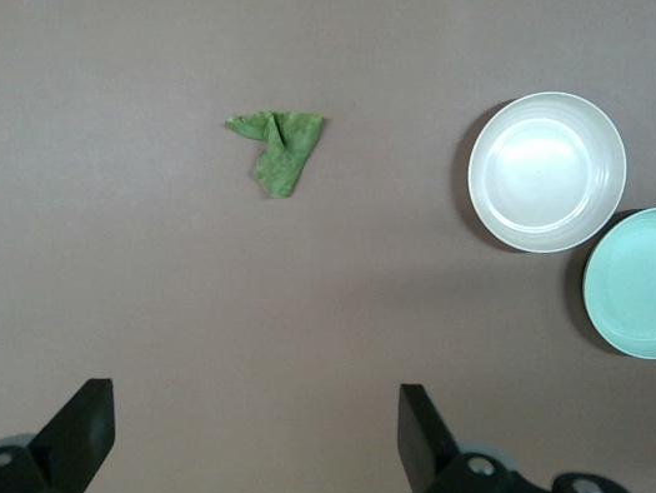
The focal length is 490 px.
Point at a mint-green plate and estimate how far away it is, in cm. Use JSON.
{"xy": [635, 268], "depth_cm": 62.2}
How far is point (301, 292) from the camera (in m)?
0.630
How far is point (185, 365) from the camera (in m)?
0.638
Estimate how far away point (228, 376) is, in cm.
64.0
